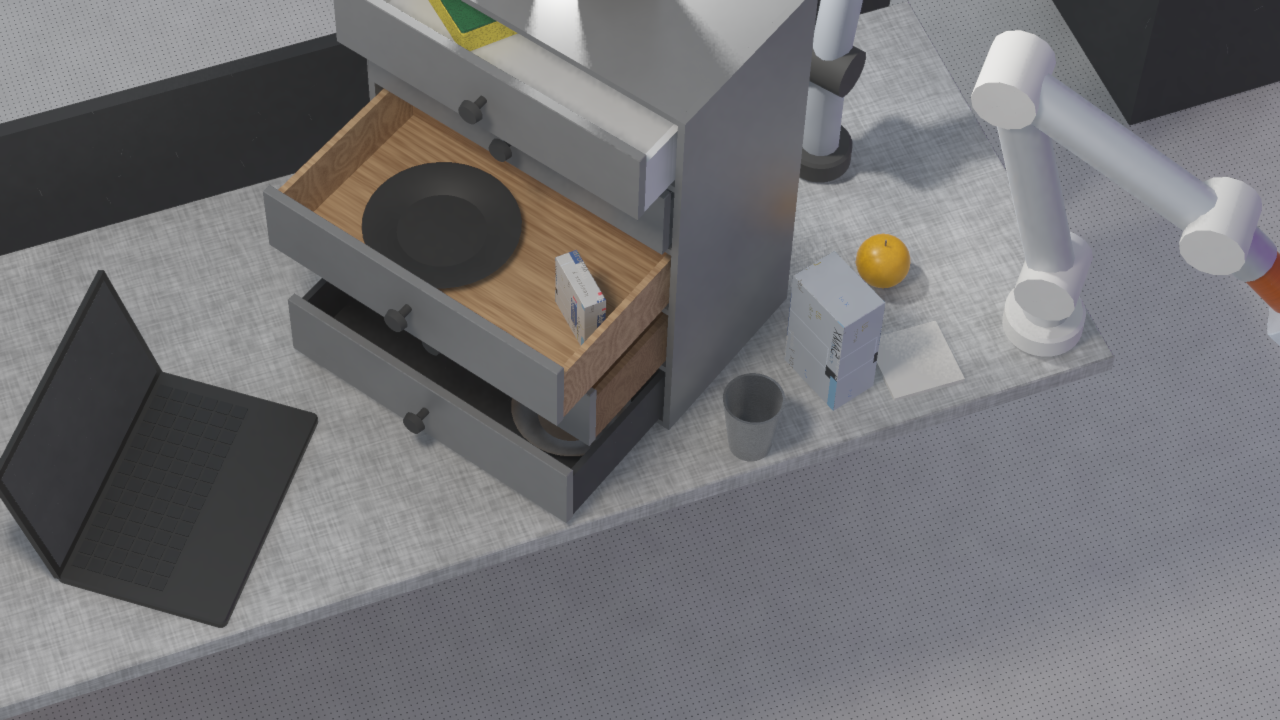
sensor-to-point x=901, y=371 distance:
366 cm
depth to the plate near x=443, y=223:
348 cm
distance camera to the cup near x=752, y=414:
359 cm
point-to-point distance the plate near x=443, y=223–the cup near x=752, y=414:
43 cm
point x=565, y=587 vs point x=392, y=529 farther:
point x=565, y=587
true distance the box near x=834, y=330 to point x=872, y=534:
113 cm
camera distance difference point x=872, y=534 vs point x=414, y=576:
112 cm
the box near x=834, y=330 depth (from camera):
351 cm
